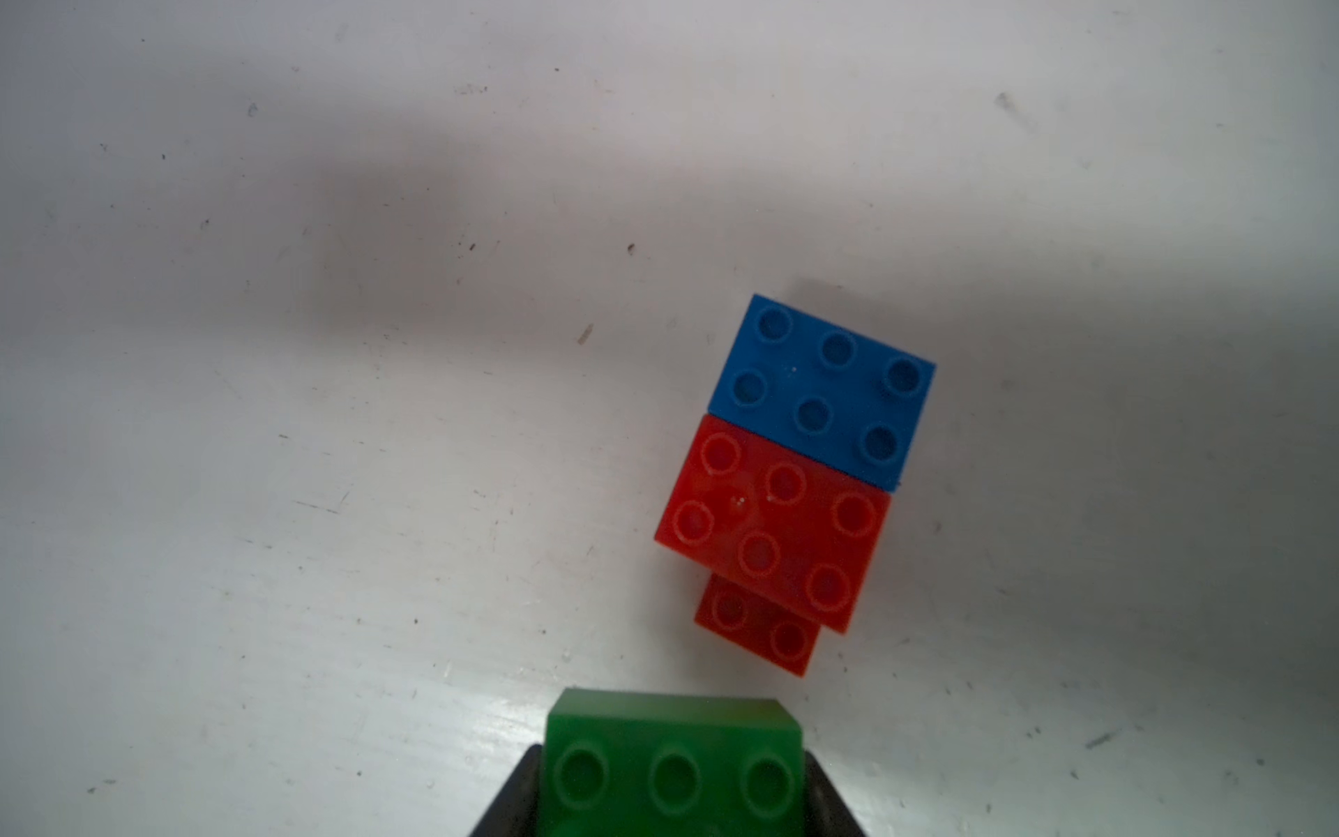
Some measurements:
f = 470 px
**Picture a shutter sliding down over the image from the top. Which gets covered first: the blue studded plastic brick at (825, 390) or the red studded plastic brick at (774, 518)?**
The blue studded plastic brick.

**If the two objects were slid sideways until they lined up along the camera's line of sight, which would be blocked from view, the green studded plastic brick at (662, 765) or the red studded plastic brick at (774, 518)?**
The red studded plastic brick.

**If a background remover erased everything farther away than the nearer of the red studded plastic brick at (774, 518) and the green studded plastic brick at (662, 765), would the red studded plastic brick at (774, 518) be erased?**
Yes.

